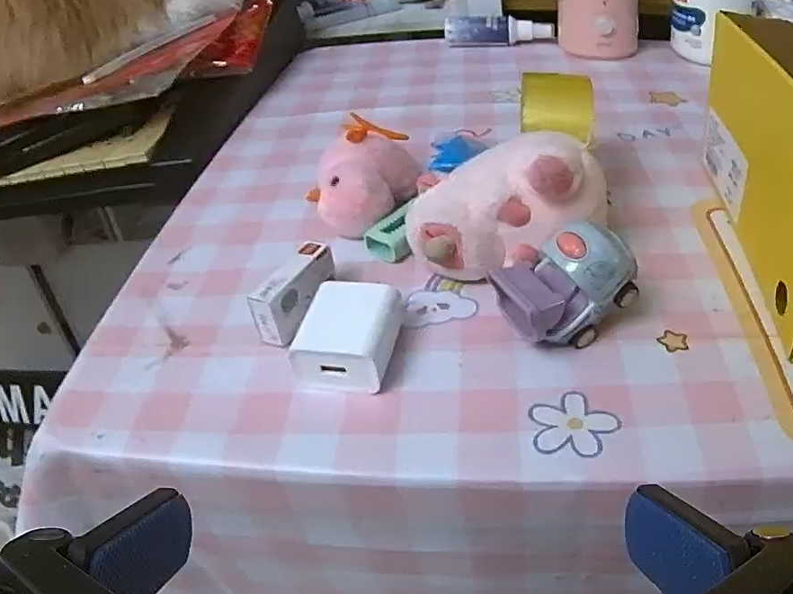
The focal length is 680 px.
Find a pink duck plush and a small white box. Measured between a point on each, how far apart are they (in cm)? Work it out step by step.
Pink duck plush: pixel (364, 176), depth ≈ 39.5 cm
Small white box: pixel (289, 293), depth ≈ 33.8 cm
Gap in the image plane ≈ 8.1 cm
Depth gap = 39.5 - 33.8 = 5.7 cm
Total distance = √(gap in the image plane² + depth gap²) = √(8.1² + 5.7²) = 9.9 cm
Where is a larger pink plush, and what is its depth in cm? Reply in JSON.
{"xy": [512, 206], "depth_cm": 32.8}
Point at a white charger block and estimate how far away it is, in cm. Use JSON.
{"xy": [344, 337], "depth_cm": 30.9}
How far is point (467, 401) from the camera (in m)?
0.306
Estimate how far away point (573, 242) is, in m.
0.300
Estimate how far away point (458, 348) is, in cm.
33.4
